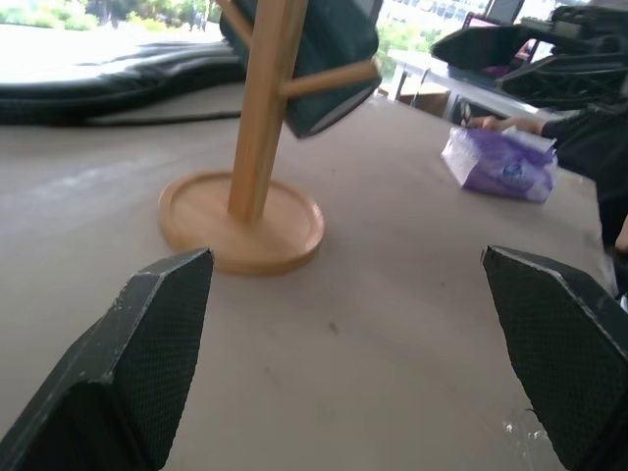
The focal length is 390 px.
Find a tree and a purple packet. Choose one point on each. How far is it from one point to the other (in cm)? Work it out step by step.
Tree: at (240, 221), depth ≈ 28.0 cm
Purple packet: at (501, 166), depth ≈ 45.5 cm
Offset in the image plane ≈ 28.4 cm
Depth offset = 45.5 - 28.0 = 17.5 cm
Straight-line distance = √(offset in the image plane² + depth offset²) = √(28.4² + 17.5²) = 33.4 cm
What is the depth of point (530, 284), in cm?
8.0
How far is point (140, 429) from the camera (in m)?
0.062
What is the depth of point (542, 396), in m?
0.074
